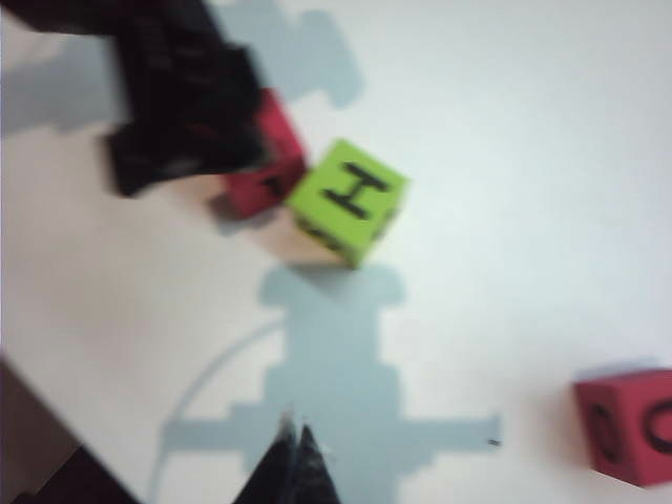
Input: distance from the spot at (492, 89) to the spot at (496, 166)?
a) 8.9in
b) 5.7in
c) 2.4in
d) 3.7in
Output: c
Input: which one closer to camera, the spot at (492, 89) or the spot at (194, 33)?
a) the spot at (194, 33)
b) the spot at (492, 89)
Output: a
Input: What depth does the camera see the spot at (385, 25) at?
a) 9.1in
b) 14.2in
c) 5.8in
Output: b
